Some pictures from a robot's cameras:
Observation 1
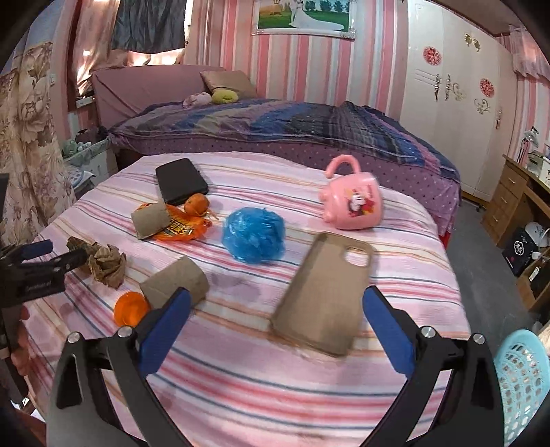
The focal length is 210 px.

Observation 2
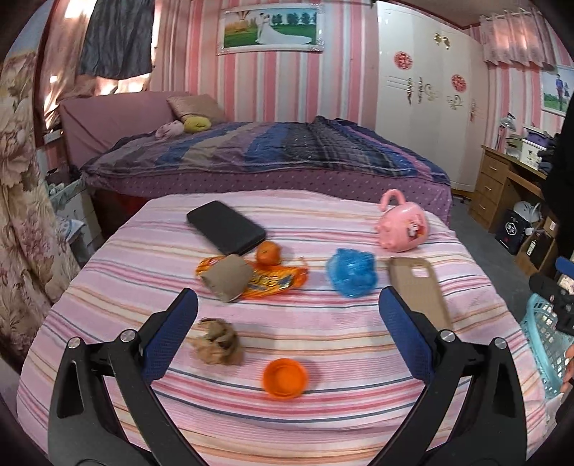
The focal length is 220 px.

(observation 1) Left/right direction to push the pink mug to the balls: left.
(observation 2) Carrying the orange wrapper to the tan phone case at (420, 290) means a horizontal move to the right in the frame.
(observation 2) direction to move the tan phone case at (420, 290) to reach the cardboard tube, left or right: left
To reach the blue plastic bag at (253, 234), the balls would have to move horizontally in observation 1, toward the right.
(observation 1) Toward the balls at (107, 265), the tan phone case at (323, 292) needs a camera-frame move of 9.0 inches left, 0.9 inches up and 1.0 inches back.
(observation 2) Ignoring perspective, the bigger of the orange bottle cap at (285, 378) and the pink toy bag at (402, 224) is the pink toy bag.
